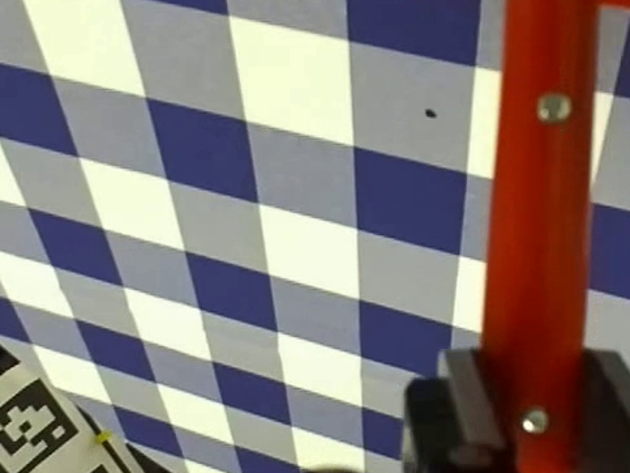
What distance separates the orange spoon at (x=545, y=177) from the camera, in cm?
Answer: 15.4 cm
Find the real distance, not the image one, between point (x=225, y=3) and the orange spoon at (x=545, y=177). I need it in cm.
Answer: 18.3 cm
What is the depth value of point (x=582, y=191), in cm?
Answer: 15.6 cm
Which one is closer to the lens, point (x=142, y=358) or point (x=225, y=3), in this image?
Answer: point (x=225, y=3)
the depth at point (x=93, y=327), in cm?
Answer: 51.9 cm
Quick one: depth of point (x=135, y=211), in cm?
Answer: 42.1 cm
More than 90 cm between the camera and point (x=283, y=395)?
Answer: no
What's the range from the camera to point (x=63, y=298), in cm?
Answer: 50.9 cm
